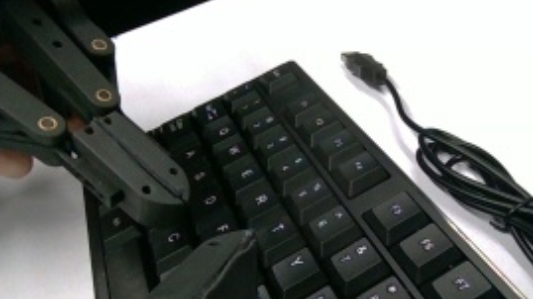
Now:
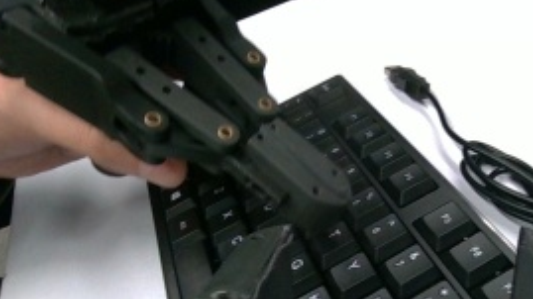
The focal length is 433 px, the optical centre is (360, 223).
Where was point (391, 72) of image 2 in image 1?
[347, 58]
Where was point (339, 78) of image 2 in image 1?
[291, 64]
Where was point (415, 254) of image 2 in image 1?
[362, 248]
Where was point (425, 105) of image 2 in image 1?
[381, 92]
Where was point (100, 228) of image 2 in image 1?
[29, 227]
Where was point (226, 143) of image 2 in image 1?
moved
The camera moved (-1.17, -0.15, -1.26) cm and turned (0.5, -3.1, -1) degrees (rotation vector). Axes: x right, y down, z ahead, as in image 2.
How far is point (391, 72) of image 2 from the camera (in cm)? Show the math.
In image 1: (347, 58)
Lens distortion: small
With the camera's turn undone = (347, 58) rotated by (-0.5, 3.1, 1) degrees = (373, 62)
Parallax in x = 373 - 391 = -18 px
Pixels from centre = 373 - 360 = 13 px
Depth = (focal length * move right - pixels from centre * move ahead) / parallax = (433 * (-1.17) - 13 * (-1.26)) / (-18) = (-506.61 - (-16.38)) / (-18) = -490.23 / (-18) = 27.2 cm
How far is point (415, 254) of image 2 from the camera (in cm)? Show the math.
In image 1: (362, 248)
Lens distortion: small
With the camera's turn undone = (362, 248) rotated by (-0.5, 3.1, 1) degrees = (385, 252)
Parallax in x = 385 - 415 = -30 px
Pixels from centre = 385 - 360 = 25 px
Depth = (focal length * move right - pixels from centre * move ahead) / parallax = (433 * (-1.17) - 25 * (-1.26)) / (-30) = (-506.61 - (-31.5)) / (-30) = -475.11 / (-30) = 15.8 cm
